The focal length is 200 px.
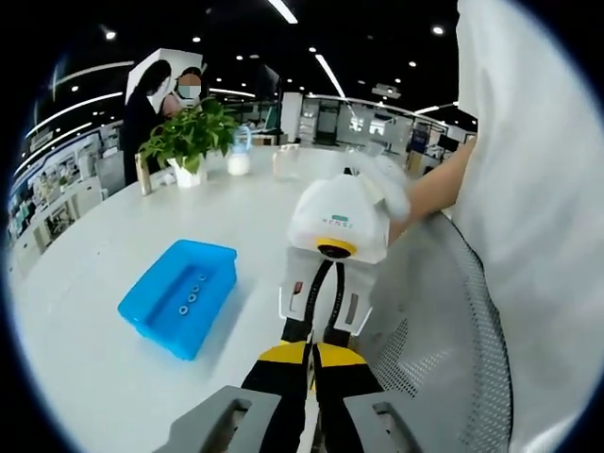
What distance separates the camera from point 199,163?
60.9cm

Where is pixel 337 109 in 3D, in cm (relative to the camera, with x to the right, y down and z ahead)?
(64.0, -362.4, 434.9)

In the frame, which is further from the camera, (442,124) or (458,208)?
(442,124)

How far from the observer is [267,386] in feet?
0.201

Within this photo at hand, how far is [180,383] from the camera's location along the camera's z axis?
150 mm

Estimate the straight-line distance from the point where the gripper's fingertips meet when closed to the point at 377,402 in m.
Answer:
0.069

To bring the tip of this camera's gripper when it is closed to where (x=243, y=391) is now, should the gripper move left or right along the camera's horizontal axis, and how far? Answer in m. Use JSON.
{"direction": "left", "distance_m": 0.029}

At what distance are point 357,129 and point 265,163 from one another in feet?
15.519

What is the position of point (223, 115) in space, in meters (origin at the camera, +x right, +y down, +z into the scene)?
(-0.325, -0.469, 0.551)

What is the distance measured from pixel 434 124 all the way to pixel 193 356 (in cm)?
630.6

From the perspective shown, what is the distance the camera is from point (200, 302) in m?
0.198

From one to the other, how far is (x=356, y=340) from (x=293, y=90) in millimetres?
5628

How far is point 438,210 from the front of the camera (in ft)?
0.774

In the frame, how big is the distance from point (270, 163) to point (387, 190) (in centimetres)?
98.1

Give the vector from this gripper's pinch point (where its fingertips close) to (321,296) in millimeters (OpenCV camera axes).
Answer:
(9, 19, 178)

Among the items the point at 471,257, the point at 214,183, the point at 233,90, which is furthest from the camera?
the point at 233,90

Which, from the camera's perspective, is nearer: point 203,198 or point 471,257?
point 471,257

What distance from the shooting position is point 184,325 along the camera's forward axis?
166 millimetres

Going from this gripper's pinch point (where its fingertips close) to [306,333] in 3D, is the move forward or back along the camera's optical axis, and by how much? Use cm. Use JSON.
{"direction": "forward", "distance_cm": 4.9}

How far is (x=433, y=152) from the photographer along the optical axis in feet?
11.605

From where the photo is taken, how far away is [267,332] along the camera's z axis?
234mm

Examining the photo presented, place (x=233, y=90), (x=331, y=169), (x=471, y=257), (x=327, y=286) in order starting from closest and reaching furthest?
1. (x=471, y=257)
2. (x=327, y=286)
3. (x=331, y=169)
4. (x=233, y=90)

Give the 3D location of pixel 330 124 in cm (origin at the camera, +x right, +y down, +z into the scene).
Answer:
(46.8, -323.9, 458.2)

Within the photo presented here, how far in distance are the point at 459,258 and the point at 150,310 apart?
1.336 feet

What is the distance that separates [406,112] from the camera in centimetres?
410.0

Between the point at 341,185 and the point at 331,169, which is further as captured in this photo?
the point at 331,169

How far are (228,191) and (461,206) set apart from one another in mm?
644
